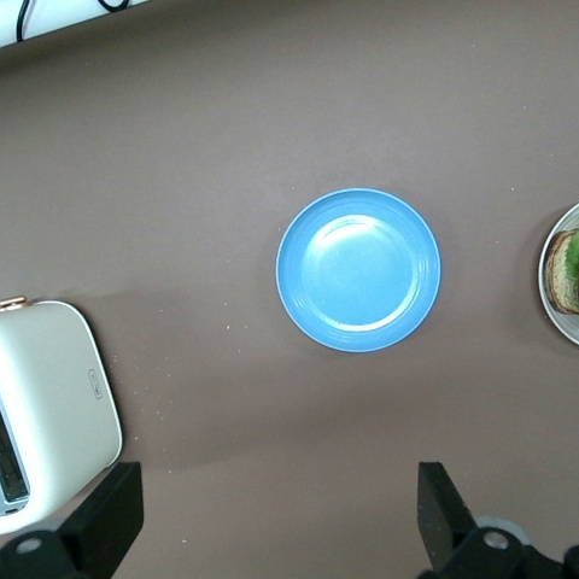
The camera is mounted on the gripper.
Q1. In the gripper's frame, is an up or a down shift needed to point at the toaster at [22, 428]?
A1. Down.

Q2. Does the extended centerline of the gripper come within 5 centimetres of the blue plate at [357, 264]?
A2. no

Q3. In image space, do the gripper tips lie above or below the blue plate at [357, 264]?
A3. Below.

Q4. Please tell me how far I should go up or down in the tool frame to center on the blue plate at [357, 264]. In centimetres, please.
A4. Up by 6.3 centimetres.

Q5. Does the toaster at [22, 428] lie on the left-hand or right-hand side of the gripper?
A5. Left.

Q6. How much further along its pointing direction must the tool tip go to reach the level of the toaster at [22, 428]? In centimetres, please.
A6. Approx. 28.8 centimetres.

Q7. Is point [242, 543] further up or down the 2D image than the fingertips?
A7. Down.

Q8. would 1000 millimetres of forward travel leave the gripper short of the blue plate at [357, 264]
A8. no

